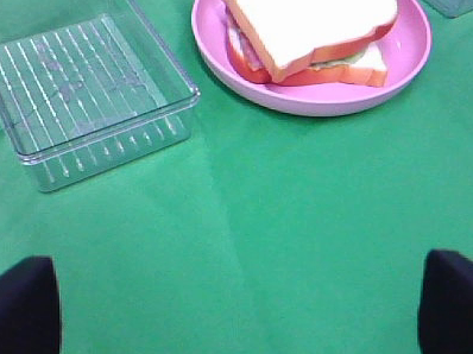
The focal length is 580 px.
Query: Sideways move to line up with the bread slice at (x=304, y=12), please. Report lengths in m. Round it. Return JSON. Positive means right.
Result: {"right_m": 0.06}
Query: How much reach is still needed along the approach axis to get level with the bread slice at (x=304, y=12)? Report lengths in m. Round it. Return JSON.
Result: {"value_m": 0.40}
